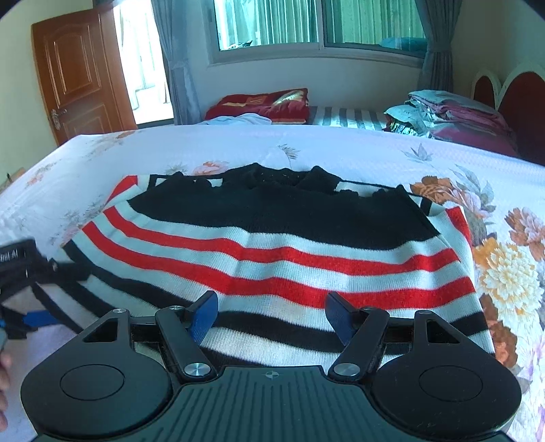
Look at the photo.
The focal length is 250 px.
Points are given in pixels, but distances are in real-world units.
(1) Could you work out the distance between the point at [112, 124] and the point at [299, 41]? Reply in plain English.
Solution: I'd say 1.96 meters.
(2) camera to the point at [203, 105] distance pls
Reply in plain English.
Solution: Roughly 1.83 meters from the viewpoint.
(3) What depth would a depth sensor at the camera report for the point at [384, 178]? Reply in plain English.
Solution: 0.33 meters or so.
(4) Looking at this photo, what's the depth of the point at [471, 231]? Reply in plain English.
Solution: The camera is 0.24 meters from the point at [471, 231].
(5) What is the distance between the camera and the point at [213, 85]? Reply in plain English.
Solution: About 1.72 meters from the camera.
